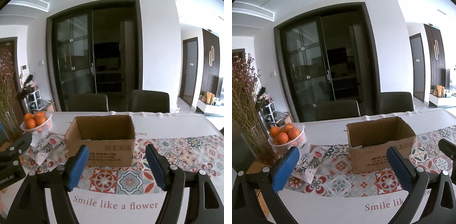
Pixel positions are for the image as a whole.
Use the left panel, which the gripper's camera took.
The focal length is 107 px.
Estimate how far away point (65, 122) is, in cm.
69.2
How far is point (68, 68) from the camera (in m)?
1.52
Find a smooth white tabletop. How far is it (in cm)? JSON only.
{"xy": [172, 124], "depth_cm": 62.3}
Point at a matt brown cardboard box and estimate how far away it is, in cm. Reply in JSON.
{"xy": [101, 148], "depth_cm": 32.4}
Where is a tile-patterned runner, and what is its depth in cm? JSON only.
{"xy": [189, 151], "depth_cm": 41.0}
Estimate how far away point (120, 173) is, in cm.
35.9
